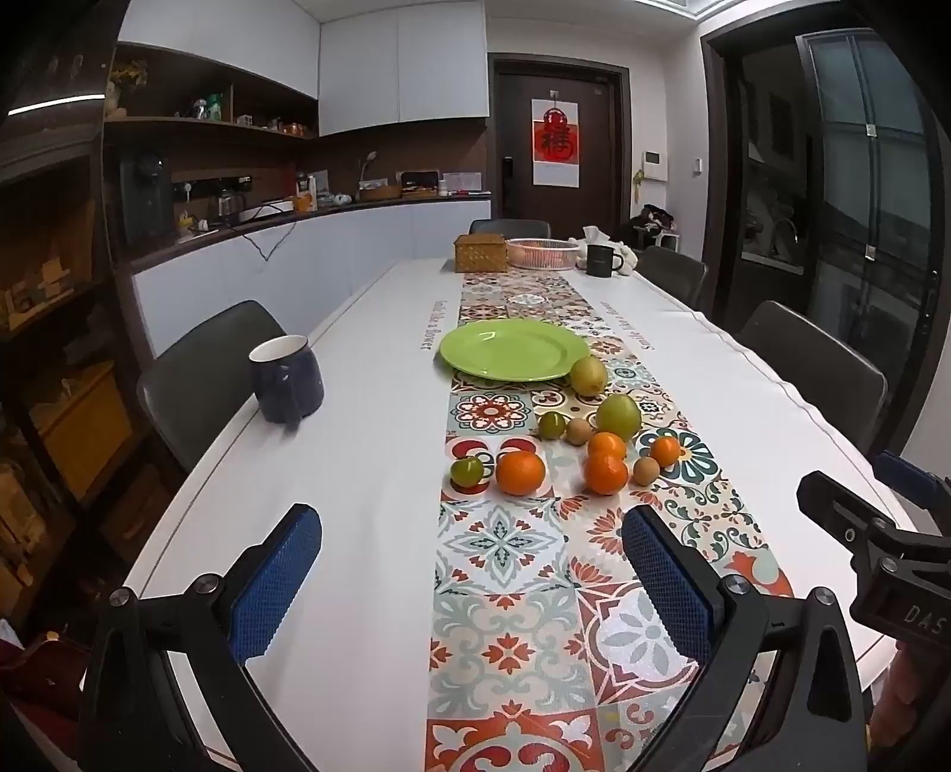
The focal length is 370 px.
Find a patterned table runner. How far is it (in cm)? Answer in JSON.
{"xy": [553, 655], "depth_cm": 18.7}
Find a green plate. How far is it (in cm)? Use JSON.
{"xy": [497, 350], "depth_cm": 55.5}
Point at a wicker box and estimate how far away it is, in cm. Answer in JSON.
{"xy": [480, 253], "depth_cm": 104.1}
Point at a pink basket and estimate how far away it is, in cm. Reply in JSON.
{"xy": [526, 253], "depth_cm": 109.1}
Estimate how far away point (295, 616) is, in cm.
20.7
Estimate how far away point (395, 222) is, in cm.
193.4
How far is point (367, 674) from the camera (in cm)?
17.7
